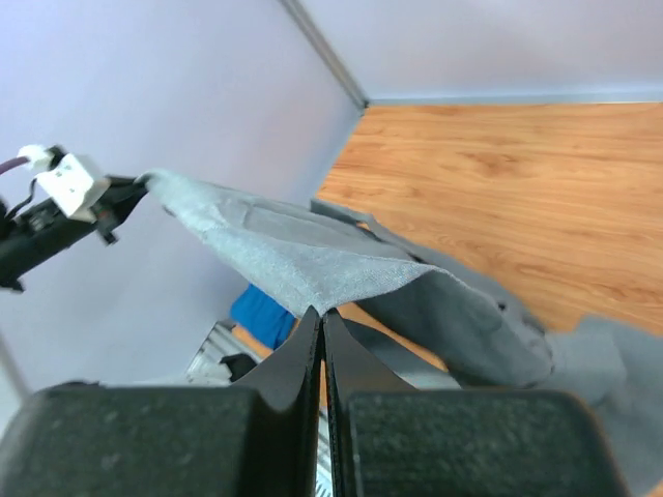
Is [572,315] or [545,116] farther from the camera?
[545,116]

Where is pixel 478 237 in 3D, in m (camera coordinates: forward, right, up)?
(0.704, 0.266, 0.016)

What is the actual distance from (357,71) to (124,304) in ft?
2.66

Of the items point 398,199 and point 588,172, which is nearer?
point 588,172

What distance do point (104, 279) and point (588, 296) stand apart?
86.9 cm

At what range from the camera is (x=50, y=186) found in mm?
387

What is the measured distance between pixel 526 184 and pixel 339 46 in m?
0.59

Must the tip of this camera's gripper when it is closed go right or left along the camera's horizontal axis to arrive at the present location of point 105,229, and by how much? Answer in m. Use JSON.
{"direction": "left", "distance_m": 0.267}

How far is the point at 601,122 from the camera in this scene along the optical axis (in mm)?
665

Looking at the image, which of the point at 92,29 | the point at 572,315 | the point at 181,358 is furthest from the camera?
the point at 181,358

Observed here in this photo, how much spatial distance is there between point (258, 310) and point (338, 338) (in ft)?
2.69

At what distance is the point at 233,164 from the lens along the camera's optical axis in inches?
37.25

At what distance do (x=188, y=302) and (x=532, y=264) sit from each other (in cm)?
74.4

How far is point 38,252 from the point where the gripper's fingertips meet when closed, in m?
0.43

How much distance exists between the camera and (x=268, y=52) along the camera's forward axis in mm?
931

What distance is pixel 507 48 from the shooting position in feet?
2.48

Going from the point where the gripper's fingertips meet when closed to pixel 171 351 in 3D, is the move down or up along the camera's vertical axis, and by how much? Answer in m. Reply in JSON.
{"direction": "down", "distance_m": 0.232}

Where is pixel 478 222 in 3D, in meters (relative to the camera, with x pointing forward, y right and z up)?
(0.718, 0.271, 0.044)

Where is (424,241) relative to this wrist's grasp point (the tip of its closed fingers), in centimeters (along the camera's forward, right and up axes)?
(61.7, 18.7, 3.0)

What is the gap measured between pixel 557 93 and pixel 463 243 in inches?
13.34

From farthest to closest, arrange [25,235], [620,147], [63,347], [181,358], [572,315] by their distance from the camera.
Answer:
[181,358] → [63,347] → [620,147] → [572,315] → [25,235]

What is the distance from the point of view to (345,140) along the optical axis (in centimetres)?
113.4

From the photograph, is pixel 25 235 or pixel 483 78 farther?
pixel 483 78

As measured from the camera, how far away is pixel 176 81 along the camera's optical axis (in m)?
0.82

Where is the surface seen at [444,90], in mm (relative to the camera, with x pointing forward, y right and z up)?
(935, 277, 366)

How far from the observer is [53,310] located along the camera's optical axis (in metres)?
0.77

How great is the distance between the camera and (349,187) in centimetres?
96.1
